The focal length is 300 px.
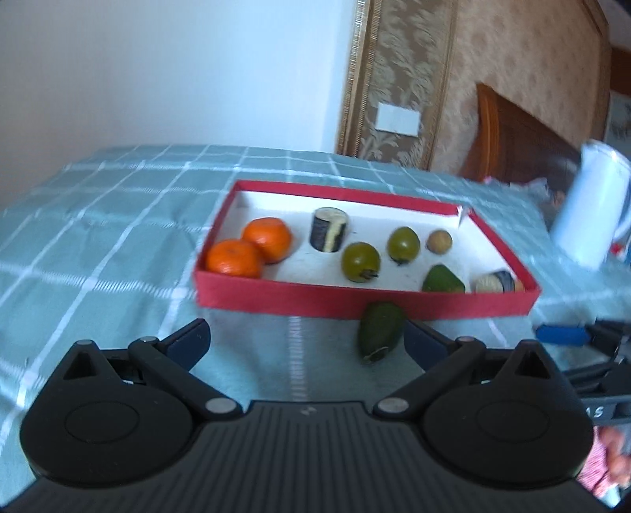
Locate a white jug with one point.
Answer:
(592, 205)

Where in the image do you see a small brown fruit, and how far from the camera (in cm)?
(440, 242), 30.1 cm

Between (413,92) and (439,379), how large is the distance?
979 mm

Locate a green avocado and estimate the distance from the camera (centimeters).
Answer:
(443, 280), 22.3 centimeters

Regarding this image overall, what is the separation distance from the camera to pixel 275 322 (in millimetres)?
202

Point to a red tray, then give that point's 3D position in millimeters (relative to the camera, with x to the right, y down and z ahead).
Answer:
(355, 302), at (33, 36, 199)

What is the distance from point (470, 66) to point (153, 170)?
118.1 cm

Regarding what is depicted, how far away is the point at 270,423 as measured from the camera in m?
0.054

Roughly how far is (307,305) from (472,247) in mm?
259

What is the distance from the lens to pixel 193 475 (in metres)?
0.037

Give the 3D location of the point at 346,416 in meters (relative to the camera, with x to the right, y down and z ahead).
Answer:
(0.008, 0.037, 0.057)

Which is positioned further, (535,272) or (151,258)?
(535,272)

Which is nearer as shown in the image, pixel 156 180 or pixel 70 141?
pixel 156 180

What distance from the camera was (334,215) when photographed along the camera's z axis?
0.278m

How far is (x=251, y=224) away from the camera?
0.249 m

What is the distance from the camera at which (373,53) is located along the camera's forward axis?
70.7 centimetres

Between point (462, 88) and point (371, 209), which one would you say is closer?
point (371, 209)

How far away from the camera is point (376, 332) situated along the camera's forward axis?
0.575 ft

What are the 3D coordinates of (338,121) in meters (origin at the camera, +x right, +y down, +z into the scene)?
(0.089, -0.374, 0.796)

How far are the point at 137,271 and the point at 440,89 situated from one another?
3.431ft

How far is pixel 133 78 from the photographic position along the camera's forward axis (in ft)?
1.993
